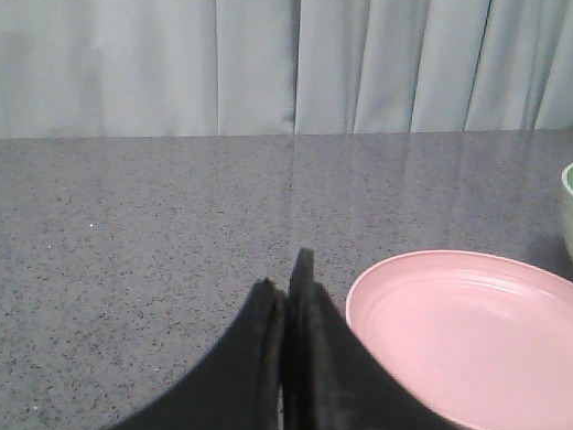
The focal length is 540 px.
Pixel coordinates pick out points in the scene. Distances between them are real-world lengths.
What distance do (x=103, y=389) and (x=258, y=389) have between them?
0.303 meters

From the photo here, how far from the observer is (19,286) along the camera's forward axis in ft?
1.436

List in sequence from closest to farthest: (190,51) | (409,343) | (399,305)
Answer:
1. (409,343)
2. (399,305)
3. (190,51)

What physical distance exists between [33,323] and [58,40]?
449 mm

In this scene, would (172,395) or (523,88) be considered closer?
(172,395)

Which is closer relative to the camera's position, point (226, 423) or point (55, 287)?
point (226, 423)

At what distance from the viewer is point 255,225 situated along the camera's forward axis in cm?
54.8

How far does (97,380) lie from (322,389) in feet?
1.023

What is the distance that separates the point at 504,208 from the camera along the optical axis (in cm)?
60.7

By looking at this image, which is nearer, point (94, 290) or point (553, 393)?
point (553, 393)

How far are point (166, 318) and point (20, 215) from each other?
238 millimetres

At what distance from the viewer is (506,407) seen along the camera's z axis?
33.5cm

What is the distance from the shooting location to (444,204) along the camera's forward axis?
61.4 cm

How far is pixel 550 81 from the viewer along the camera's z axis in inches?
34.29

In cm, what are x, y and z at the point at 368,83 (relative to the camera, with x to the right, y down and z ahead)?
(12.5, -20.0, 81.4)

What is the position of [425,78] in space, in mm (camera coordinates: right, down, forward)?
(216, -211, 830)

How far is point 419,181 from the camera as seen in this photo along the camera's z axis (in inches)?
26.47

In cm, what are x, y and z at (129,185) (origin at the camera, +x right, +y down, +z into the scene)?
(-18.0, -3.4, 62.2)

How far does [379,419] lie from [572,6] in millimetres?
930

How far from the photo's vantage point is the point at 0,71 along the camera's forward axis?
707 mm

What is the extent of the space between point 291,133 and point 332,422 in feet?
2.542

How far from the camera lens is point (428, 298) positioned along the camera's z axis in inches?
16.99

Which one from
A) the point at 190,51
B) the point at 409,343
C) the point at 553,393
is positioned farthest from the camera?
the point at 190,51
